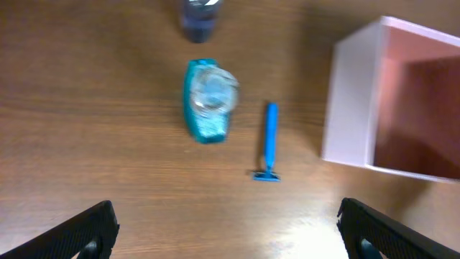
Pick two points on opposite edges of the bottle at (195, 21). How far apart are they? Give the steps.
Physical span ≈ 4.0 cm
Opposite edges: (182, 21), (215, 21)
Span in pixels = 215 − 182 = 33 px
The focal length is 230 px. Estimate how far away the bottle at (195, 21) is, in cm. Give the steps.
Distance from the camera = focal length × physical span / span in pixels = 230 × 4.0 / 33 = 27.9 cm
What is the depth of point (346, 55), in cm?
34.3
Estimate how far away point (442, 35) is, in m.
0.311
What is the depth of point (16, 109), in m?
0.283
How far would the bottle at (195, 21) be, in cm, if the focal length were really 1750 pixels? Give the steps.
Distance from the camera = focal length × physical span / span in pixels = 1750 × 4.0 / 33 = 212.1 cm
